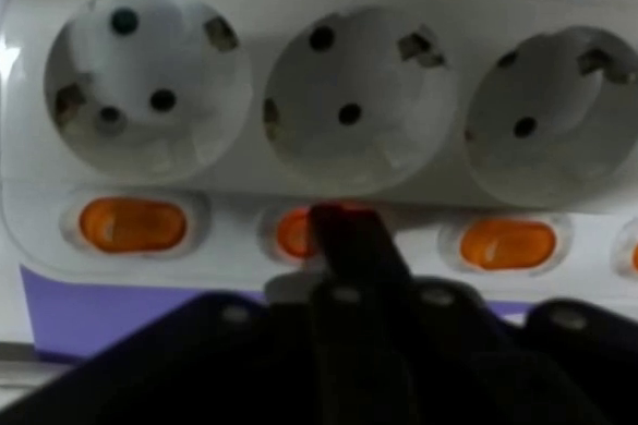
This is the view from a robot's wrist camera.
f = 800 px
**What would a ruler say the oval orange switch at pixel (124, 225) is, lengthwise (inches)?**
Roughly 0.9 inches at its longest.

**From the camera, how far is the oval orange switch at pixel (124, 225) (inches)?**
Maybe 6.4 inches.

